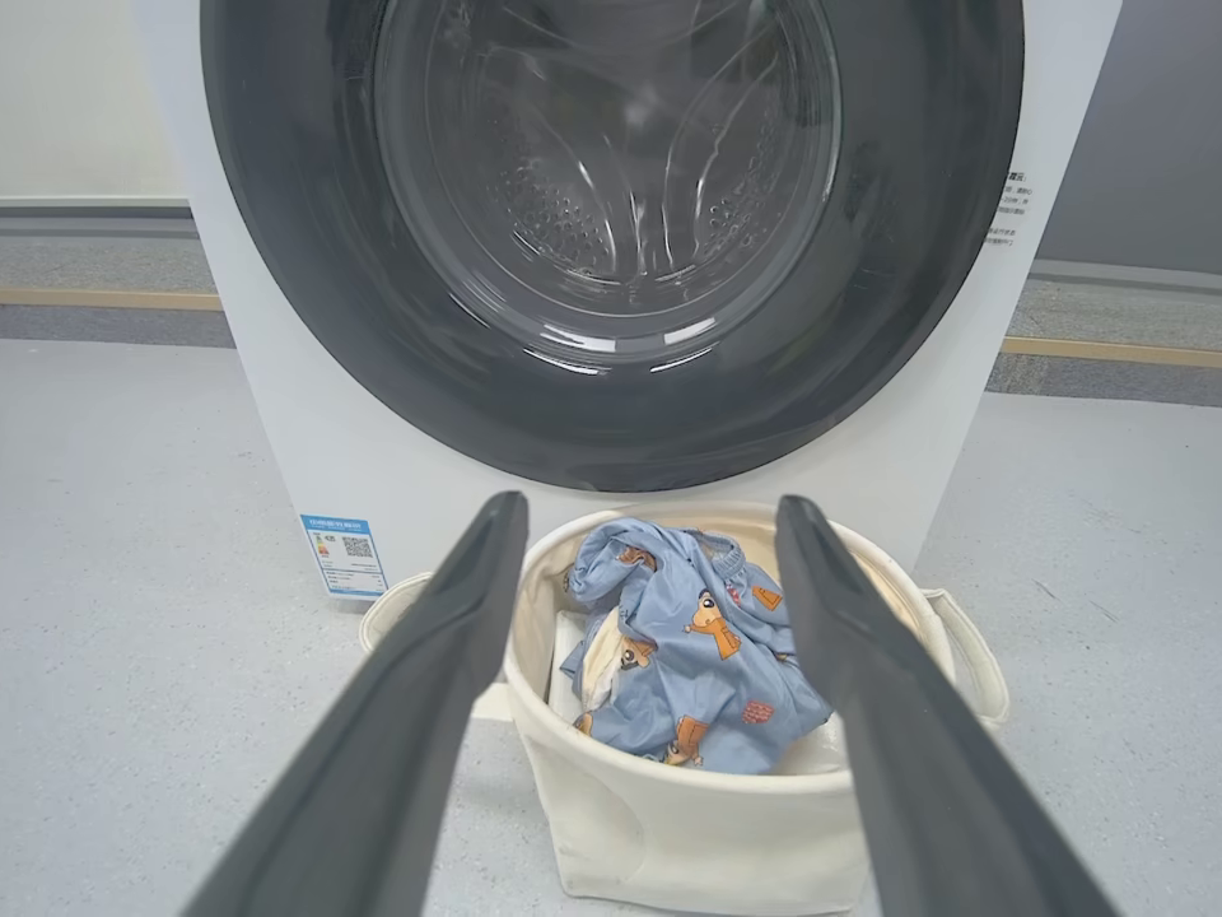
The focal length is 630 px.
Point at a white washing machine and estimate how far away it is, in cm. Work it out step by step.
Location: (620, 237)
Endpoints: (222, 298), (1016, 298)
Size in pixels = 1016 - 222 = 794 px
Real size: about 60.7 cm
Depth = focal length * real size / size in pixels = 630 * 60.7 / 794 = 48.2 cm
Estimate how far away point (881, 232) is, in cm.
40.4
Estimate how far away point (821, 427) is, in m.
0.476
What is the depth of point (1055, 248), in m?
1.374
